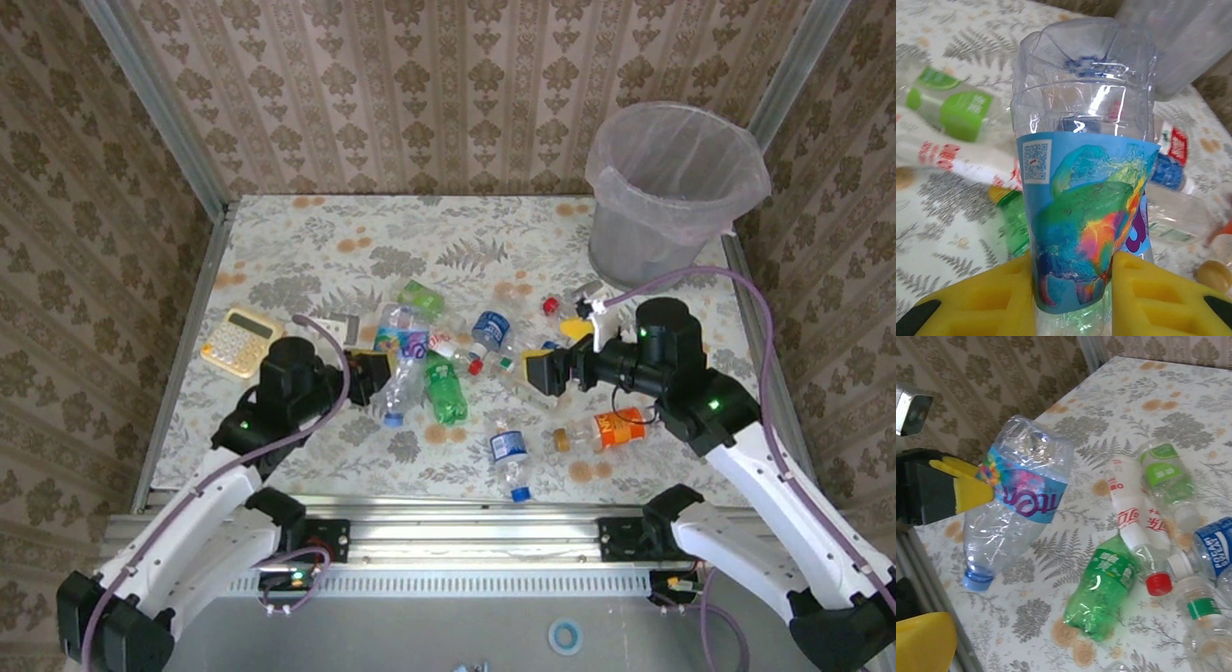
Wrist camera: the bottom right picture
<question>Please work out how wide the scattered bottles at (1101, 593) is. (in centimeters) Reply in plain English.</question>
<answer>6.0 centimetres</answer>
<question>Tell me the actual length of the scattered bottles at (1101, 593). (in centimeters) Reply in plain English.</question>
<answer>It's about 11.1 centimetres long.</answer>
